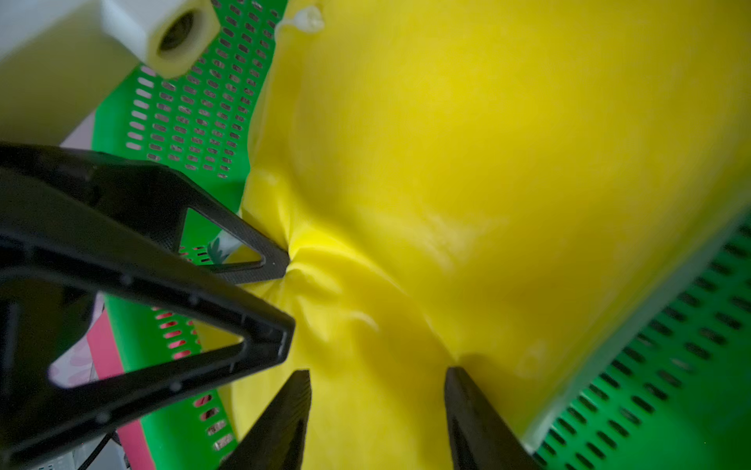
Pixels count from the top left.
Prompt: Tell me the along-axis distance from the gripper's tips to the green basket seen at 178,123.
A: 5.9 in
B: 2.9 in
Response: A

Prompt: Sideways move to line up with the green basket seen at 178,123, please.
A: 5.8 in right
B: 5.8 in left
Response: B

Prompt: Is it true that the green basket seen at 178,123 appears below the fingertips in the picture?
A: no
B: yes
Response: A

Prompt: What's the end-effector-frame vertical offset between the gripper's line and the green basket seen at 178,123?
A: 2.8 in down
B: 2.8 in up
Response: B

